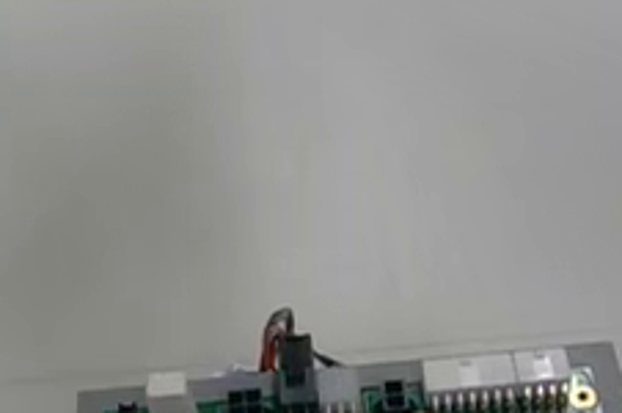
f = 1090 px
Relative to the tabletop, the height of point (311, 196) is 0 cm.
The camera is 45 cm above the tabletop.
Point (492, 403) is 15 cm above the tabletop.
